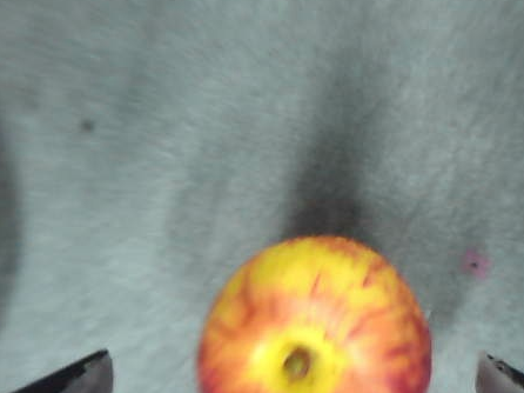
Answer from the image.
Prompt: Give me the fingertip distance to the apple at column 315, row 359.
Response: 1.4 centimetres

